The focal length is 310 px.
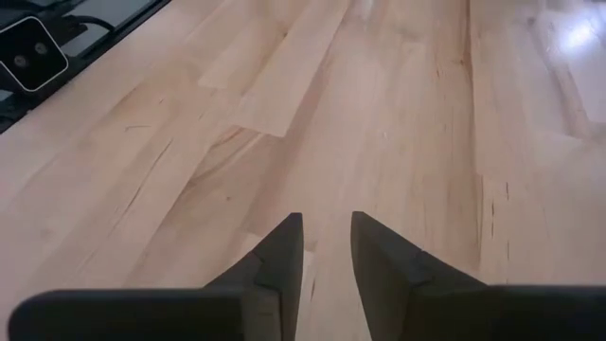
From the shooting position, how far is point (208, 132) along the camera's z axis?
0.756 ft

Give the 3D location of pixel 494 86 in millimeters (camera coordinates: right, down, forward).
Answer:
(175, -78, 276)

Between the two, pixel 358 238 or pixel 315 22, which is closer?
pixel 358 238

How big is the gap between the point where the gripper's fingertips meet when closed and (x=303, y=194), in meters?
0.091

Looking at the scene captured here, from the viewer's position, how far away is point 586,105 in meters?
0.264

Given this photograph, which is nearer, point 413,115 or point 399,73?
point 413,115

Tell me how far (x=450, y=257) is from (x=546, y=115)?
0.172 m

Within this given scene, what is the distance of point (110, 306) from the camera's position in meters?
0.035

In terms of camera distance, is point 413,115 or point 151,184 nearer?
point 151,184

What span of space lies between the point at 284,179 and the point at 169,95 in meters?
0.128

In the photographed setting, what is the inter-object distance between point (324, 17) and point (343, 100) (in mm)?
140

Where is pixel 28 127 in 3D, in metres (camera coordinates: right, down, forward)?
(-0.202, -0.034, 0.226)

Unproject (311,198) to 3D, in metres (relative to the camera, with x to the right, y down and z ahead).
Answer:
(0.006, 0.016, 0.198)

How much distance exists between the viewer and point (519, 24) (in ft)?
1.137

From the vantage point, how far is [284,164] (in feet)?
0.702

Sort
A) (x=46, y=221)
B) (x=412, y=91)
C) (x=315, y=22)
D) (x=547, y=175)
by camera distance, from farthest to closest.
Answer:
(x=315, y=22)
(x=412, y=91)
(x=547, y=175)
(x=46, y=221)

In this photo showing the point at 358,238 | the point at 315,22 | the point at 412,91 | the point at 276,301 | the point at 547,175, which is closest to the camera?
the point at 276,301

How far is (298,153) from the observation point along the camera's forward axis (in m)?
0.220

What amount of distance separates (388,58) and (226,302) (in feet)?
0.997

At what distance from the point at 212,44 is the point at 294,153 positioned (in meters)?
0.162

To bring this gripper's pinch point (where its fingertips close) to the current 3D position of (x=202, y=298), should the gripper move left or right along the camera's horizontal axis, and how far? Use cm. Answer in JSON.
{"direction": "left", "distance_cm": 2.2}

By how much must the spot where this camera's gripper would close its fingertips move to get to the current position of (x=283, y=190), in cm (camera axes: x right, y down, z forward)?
(-2.2, -0.7, 9.2)

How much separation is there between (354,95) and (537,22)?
26.5 cm

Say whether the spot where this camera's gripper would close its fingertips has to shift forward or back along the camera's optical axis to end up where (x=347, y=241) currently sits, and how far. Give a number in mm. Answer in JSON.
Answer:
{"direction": "forward", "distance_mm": 72}

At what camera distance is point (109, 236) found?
0.584 ft

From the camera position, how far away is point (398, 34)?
323mm

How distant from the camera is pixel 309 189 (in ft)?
0.664
